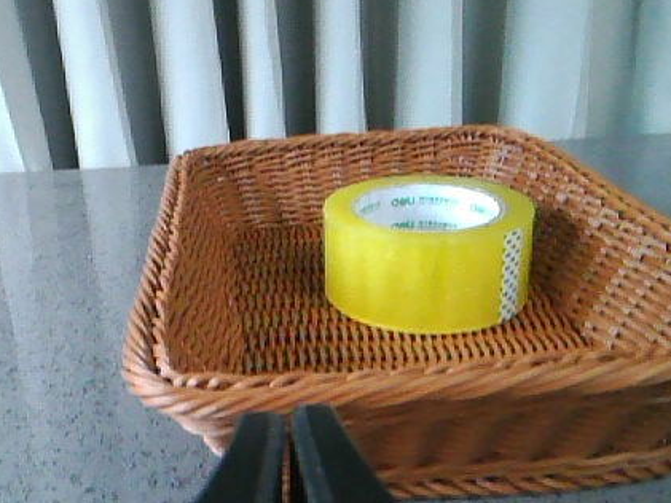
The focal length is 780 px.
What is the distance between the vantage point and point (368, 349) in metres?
0.381

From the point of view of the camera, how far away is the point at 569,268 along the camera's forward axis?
423 millimetres

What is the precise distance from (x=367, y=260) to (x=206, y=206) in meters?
0.153

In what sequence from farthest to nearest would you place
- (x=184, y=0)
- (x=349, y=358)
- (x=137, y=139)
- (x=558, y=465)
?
1. (x=137, y=139)
2. (x=184, y=0)
3. (x=349, y=358)
4. (x=558, y=465)

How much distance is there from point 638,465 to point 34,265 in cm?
39.8

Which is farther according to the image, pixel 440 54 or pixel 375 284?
pixel 440 54

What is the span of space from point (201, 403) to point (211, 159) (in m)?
0.325

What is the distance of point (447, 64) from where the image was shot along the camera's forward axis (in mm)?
753

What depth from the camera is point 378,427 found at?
0.252 metres

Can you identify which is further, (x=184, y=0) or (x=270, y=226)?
(x=184, y=0)

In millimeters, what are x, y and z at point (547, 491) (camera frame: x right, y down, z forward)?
(78, 89, 293)

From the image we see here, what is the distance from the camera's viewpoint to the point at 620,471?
0.970 ft

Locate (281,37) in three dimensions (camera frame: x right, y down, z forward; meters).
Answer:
(-0.052, -0.203, 0.743)

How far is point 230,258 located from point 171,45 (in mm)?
330

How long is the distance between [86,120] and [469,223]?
0.448m

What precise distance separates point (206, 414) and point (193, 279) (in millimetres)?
143

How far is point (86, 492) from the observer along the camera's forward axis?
298 millimetres

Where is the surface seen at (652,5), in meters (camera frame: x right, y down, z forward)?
(0.298, -0.231, 0.760)

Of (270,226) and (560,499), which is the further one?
(270,226)

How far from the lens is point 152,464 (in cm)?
31.4

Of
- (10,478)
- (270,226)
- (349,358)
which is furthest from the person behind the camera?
(270,226)

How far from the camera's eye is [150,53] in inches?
29.91

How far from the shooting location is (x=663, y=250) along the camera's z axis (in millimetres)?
359
